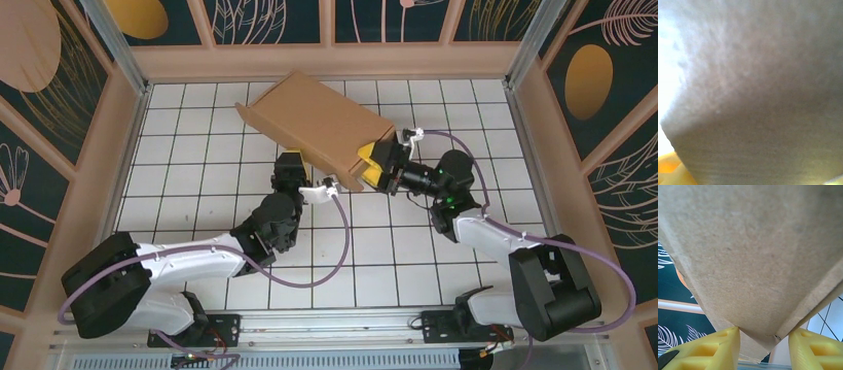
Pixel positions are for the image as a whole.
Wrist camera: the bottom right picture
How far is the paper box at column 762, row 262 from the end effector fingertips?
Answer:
Something like 57 millimetres.
